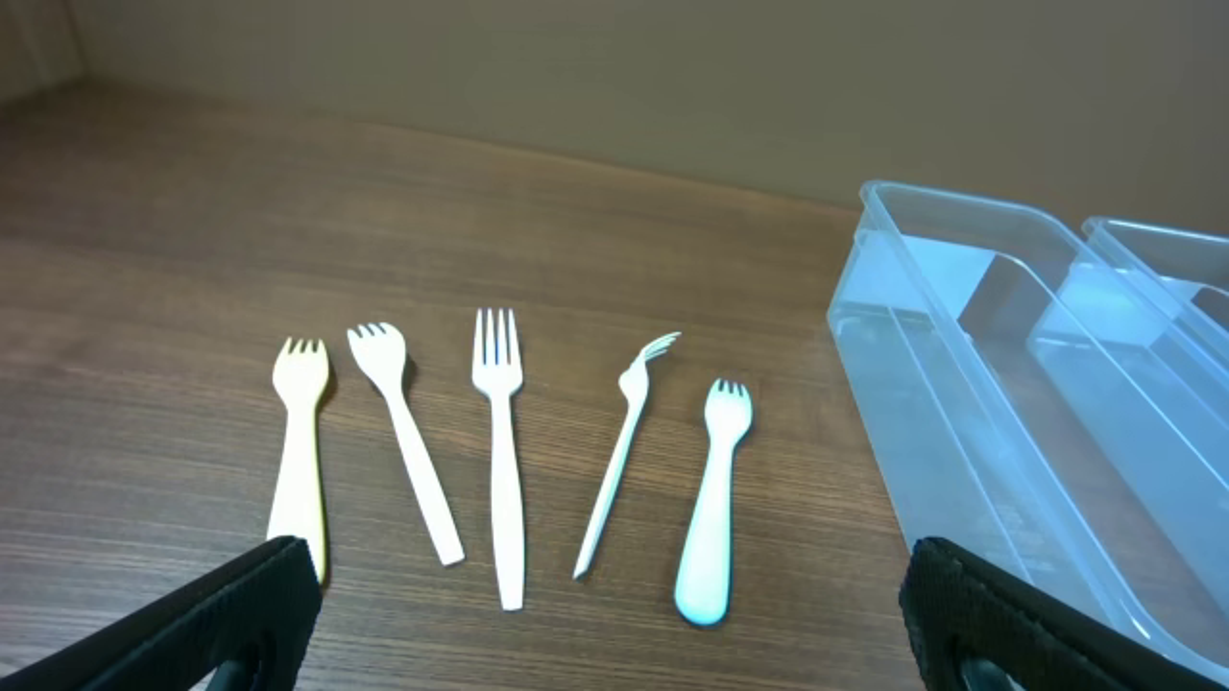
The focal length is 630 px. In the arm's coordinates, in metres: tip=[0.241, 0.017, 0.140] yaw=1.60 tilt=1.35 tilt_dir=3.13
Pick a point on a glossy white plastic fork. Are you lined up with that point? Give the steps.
Glossy white plastic fork: pixel (701, 586)
Where the gripper would land, going straight down: below the image
Offset right in the image ~ 0.061 m
Offset up in the image ~ 0.086 m
Image right, in the arm's axes = (cos(yaw), sin(yaw)) = (cos(1.60), sin(1.60)) = (-0.029, 1.000)
Image up, in the arm's axes = (-sin(yaw), cos(yaw)) = (-1.000, -0.029)
Move = offset right * image right + offset up * image up = 0.061 * (-0.029, 1.000) + 0.086 * (-1.000, -0.029) = (-0.088, 0.059) m
New position = tip + move = (0.241, 0.017) + (-0.088, 0.059) = (0.153, 0.076) m
Length of the move = sqrt((-0.088)**2 + 0.059**2) = 0.106 m
Lined up (within 0.02 m)? 0.106 >= 0.02, so no
